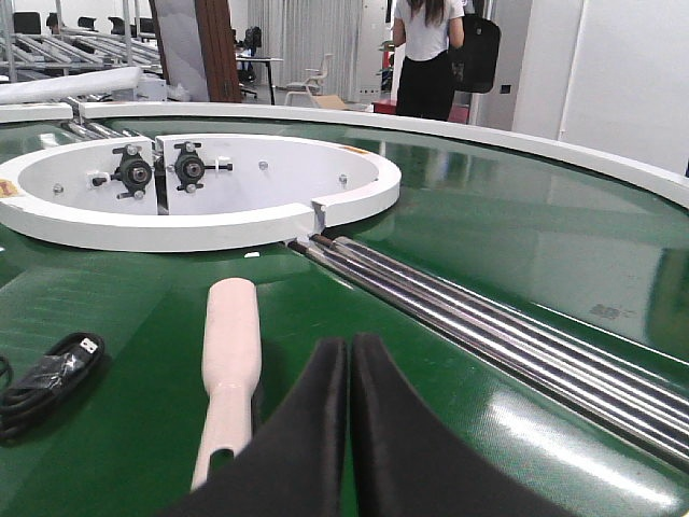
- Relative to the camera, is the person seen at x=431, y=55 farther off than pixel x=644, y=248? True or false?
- true
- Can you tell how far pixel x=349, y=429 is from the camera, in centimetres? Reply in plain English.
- The range from the camera to pixel x=349, y=429 is 10.3 cm.
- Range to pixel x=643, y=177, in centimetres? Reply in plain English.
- In this image, the depth of pixel x=643, y=177 is roughly 103.7 cm.
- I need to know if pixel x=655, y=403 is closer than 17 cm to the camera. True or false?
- false
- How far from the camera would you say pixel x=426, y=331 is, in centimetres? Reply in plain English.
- Relative to the camera, pixel x=426, y=331 sits at a depth of 49.1 cm.
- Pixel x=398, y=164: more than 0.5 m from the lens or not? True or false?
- true
